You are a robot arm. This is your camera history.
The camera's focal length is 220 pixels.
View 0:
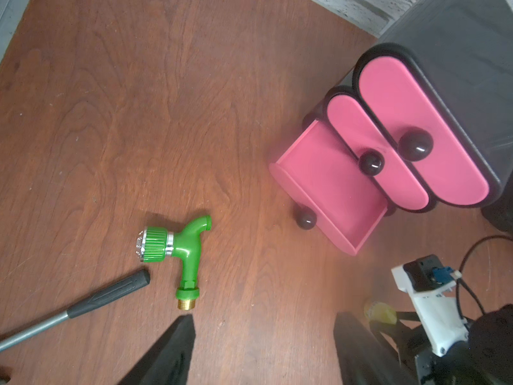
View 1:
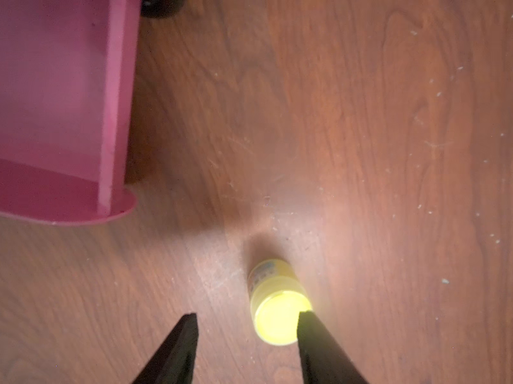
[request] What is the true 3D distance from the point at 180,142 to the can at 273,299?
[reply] 0.098 metres
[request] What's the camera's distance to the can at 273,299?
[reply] 0.115 metres
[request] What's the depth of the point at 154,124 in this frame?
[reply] 0.123 metres
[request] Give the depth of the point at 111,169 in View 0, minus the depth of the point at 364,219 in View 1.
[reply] 0.127 metres
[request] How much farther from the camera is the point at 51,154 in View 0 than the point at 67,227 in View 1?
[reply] 0.136 metres
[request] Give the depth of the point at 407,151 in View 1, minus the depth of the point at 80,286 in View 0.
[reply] -0.106 metres
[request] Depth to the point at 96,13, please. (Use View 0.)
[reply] 0.306 metres
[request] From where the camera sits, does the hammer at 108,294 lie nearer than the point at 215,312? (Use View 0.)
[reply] Yes
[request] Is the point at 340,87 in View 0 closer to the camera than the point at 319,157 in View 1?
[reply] No
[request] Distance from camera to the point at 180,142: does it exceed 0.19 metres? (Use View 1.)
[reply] No
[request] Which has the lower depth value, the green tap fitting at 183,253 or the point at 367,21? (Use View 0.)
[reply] The green tap fitting at 183,253
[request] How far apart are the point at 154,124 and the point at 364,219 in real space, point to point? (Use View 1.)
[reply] 0.147 metres
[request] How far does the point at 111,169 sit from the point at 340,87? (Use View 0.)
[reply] 0.293 metres
